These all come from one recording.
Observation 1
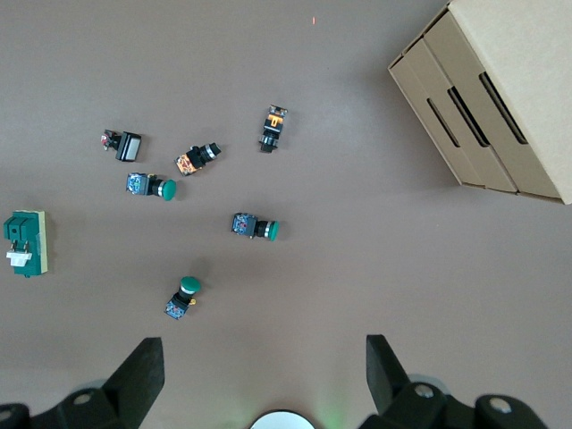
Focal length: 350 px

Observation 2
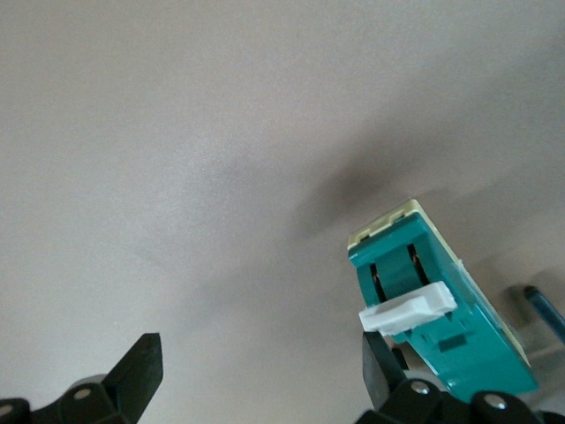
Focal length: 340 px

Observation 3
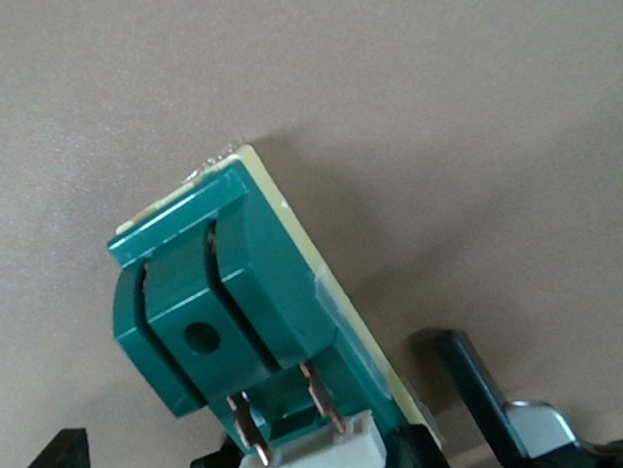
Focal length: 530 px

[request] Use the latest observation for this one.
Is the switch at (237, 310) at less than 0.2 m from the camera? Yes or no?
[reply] Yes.
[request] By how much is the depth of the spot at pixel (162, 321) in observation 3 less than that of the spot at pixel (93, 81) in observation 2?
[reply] 0.090 m.
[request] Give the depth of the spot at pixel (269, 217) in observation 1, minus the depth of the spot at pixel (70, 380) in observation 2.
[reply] 0.299 m.
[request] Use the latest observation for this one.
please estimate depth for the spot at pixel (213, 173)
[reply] 0.132 m.
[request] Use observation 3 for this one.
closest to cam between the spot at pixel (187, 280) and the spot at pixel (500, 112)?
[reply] The spot at pixel (187, 280).
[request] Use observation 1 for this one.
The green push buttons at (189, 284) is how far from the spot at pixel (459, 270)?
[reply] 0.498 m.
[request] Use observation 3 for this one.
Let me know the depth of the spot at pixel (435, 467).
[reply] 0.125 m.
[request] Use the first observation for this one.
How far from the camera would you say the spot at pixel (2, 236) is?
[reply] 0.662 m.
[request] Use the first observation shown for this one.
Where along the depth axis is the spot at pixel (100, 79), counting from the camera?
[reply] 0.602 m.
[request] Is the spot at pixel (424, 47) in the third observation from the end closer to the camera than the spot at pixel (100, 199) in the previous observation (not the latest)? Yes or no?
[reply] No.
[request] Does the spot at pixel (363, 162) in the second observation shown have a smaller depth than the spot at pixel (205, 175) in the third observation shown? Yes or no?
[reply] No.
